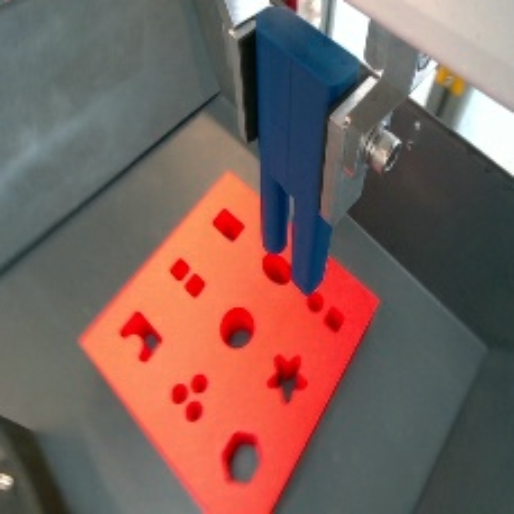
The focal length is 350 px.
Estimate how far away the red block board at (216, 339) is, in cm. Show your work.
Real span ≈ 23.2 cm
Edges: (137, 271), (315, 425)
Span in pixels = √((315 − 137)² + (425 − 271)²) = 235 px
Depth = focal length × real span / span in pixels = 350 × 23.2 / 235 = 34.6 cm
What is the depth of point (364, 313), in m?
0.385
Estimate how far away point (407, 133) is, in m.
0.403
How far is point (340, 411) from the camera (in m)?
0.388
